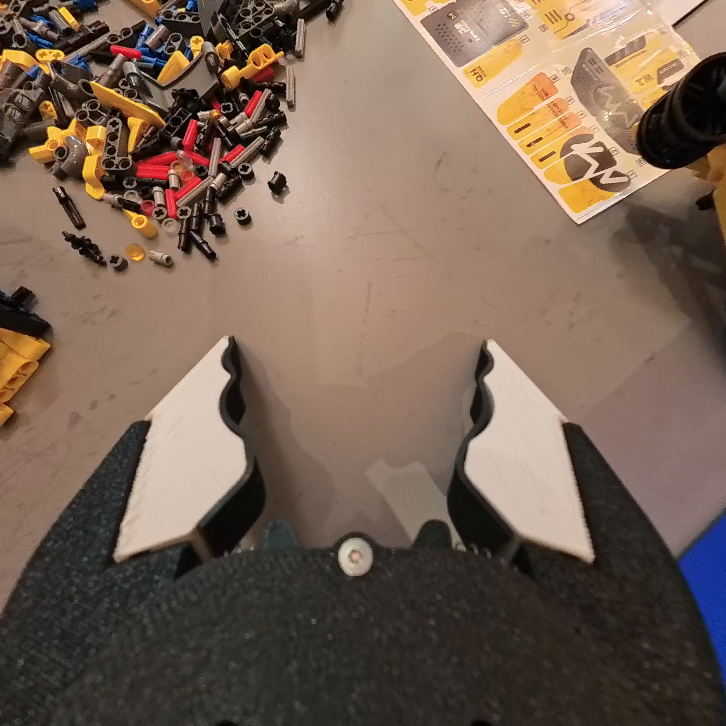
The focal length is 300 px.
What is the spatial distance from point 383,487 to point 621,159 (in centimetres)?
21.9

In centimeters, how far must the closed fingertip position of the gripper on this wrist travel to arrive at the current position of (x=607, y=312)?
12.4

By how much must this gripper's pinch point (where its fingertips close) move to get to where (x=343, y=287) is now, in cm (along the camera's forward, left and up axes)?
(0.2, 1.0, 2.4)

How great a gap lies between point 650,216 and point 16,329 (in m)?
0.315

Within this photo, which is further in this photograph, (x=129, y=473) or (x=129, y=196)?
(x=129, y=196)

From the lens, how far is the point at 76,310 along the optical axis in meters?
0.150

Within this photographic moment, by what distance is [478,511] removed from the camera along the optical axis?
69 mm

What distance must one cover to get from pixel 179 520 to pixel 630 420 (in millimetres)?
183

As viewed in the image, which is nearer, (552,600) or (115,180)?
(552,600)

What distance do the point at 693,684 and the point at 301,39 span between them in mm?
282

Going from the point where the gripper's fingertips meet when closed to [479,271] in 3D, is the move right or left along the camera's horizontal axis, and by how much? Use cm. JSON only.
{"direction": "right", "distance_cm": 6.0}

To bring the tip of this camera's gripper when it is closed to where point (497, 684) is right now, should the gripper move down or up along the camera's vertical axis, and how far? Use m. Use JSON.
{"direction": "down", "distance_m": 0.056}

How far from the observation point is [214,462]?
0.073 metres

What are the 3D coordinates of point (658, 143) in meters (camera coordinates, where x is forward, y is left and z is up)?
(0.126, -0.122, 0.091)

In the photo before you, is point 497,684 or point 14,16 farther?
point 14,16

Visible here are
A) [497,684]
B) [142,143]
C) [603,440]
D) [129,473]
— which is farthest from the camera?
[142,143]

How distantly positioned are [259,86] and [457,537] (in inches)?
9.97

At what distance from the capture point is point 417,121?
6.84 inches

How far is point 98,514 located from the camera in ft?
0.203

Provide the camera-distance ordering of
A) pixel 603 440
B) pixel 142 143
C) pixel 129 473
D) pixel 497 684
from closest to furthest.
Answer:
pixel 497 684, pixel 129 473, pixel 603 440, pixel 142 143

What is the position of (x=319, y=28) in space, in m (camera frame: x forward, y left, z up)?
(0.185, 0.026, 0.203)

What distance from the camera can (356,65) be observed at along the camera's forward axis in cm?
18.0

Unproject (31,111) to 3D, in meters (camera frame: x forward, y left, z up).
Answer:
(0.163, 0.177, 0.134)

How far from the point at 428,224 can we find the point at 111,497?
167mm

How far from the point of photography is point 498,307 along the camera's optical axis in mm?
154

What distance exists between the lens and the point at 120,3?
0.610ft

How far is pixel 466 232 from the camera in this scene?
0.162 m
